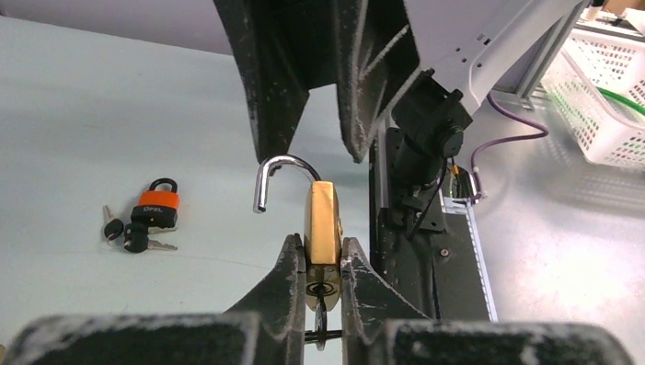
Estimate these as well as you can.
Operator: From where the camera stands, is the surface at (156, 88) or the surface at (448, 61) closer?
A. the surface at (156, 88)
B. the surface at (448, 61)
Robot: B. the surface at (448, 61)
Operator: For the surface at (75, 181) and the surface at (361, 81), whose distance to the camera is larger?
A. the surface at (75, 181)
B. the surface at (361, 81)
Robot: A. the surface at (75, 181)
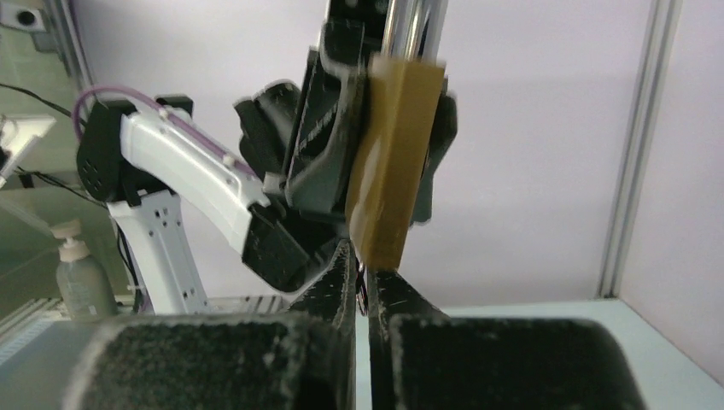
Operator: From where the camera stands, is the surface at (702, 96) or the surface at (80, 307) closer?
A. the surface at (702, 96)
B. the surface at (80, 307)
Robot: A. the surface at (702, 96)
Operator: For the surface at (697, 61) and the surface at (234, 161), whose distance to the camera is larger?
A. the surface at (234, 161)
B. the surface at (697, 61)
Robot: B. the surface at (697, 61)
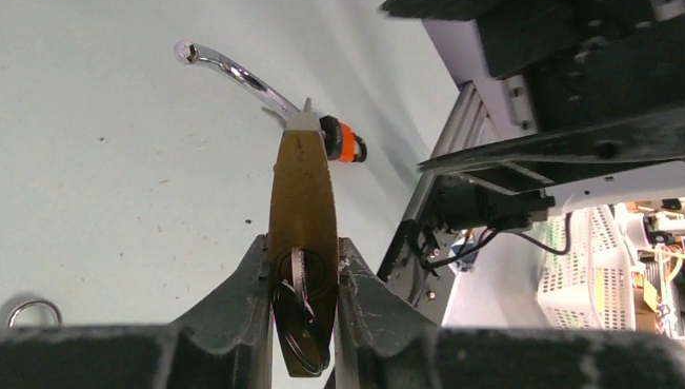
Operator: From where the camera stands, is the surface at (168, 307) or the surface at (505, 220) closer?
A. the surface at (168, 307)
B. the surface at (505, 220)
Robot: A. the surface at (168, 307)
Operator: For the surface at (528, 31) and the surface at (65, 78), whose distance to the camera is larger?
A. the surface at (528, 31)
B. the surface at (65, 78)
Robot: B. the surface at (65, 78)
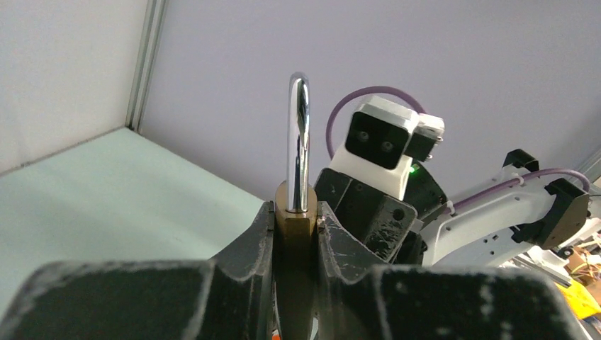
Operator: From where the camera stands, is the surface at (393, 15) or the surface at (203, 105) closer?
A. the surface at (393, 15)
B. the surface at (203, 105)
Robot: A. the surface at (393, 15)
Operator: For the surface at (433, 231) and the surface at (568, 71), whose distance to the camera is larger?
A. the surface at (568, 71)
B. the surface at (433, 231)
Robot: A. the surface at (568, 71)
